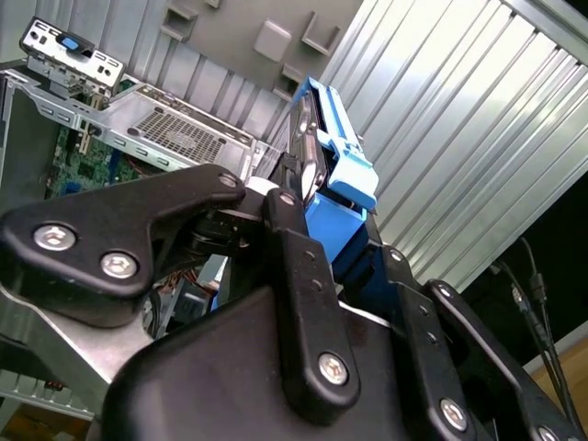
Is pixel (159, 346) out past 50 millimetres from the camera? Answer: yes
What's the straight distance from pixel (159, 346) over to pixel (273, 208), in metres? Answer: 0.055 metres
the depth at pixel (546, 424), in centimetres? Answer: 8.2 centimetres
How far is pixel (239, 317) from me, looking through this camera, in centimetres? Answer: 7.2 centimetres
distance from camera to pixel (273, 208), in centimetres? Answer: 10.6 centimetres
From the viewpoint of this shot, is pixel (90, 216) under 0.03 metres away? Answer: no
